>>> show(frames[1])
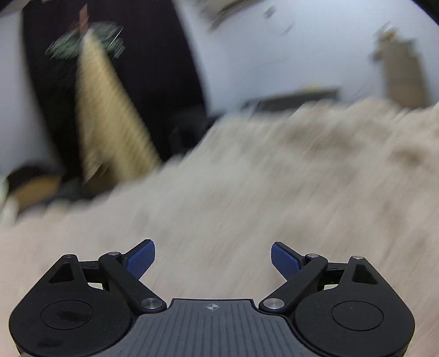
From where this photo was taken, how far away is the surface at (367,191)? 17.9 cm.
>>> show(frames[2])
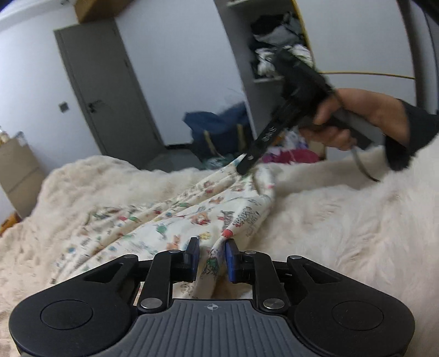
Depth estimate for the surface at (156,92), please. 194.7 cm.
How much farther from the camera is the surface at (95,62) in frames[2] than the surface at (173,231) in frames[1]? 130.0 cm.
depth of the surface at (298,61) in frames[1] 168.6 cm.
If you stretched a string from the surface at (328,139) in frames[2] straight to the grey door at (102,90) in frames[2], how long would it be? 215.9 cm.
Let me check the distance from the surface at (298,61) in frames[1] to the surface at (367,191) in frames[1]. 218.4 cm.
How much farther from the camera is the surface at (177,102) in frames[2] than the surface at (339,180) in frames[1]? 167.5 cm.
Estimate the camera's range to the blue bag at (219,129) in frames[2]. 128.1 cm.
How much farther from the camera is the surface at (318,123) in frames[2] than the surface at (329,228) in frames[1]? 5.5 cm.
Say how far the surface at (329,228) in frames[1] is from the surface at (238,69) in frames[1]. 235.7 cm.
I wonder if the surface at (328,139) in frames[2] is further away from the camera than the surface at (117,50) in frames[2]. No.
